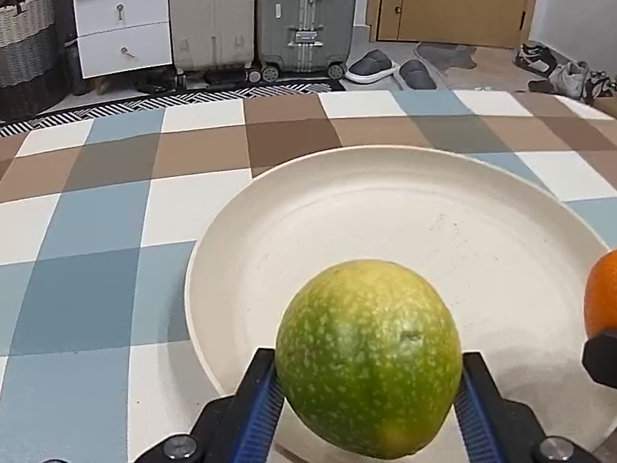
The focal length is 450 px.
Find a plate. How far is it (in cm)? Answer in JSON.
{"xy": [508, 257], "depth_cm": 23.1}
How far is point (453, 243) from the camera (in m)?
0.234
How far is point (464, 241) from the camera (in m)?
0.236
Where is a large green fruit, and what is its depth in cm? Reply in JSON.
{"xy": [366, 346], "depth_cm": 9.4}
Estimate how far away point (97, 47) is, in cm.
123.8
